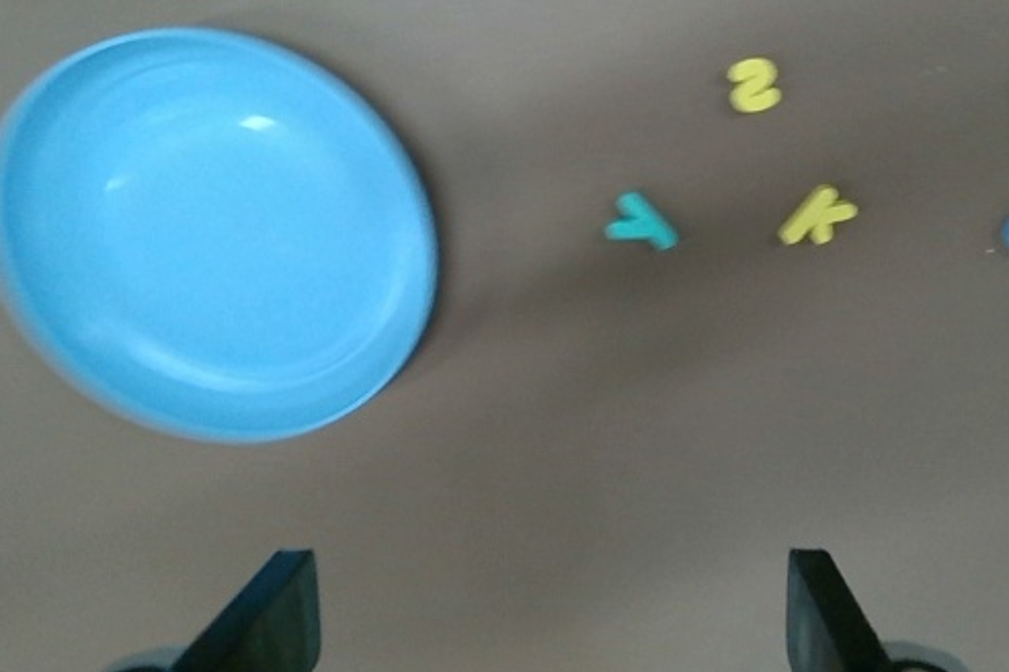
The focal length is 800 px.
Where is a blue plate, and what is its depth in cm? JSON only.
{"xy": [210, 228], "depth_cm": 37.7}
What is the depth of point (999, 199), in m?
0.401
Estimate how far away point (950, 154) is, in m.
0.392
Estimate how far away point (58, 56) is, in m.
0.358
